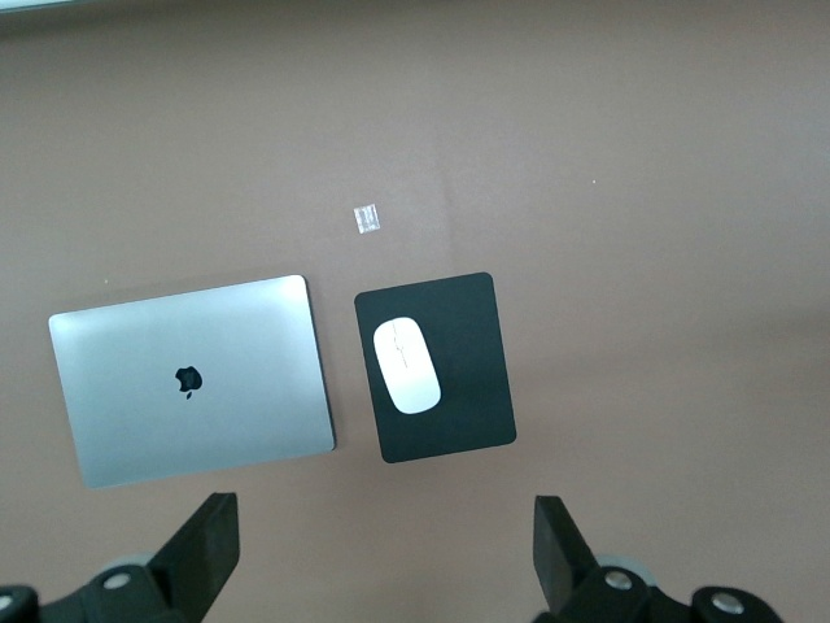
Tell me how far into the scene the mat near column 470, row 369 sits, measured from the camera. In inches, please.
I'd estimate 23.5 inches.
What's the distance to the mouse from the camera position? In inches, please.
Approximately 23.2 inches.
Give your best guess for how wide the mouse is. In inches, please.
I'd estimate 2.4 inches.
